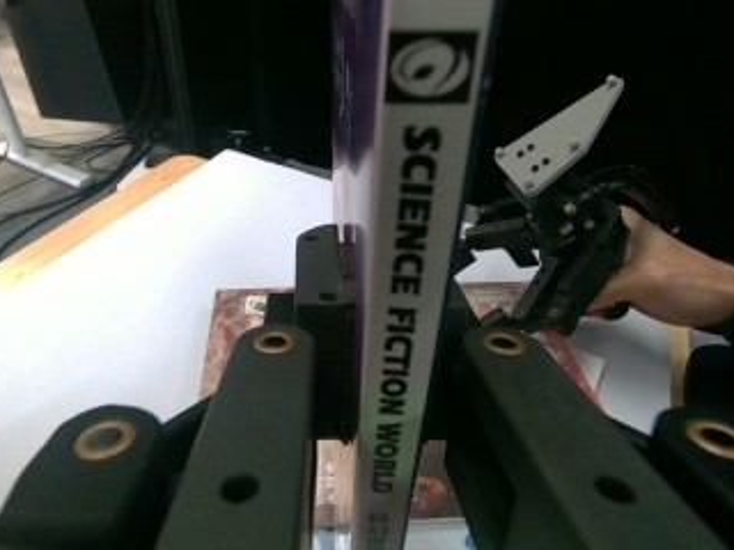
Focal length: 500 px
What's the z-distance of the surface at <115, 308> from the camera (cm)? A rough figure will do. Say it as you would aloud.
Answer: Forty centimetres.
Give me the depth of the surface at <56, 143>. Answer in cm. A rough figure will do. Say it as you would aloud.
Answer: One hundred ninety-one centimetres.
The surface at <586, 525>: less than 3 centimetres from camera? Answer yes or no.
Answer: No.
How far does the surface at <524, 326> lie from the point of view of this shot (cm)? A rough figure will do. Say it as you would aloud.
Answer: Thirty-three centimetres.
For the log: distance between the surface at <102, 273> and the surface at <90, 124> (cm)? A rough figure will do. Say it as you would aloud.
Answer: One hundred ninety-seven centimetres.
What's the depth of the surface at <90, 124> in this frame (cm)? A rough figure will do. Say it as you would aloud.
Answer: Two hundred three centimetres.
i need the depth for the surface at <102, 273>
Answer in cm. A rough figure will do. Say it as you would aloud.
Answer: Forty-three centimetres.
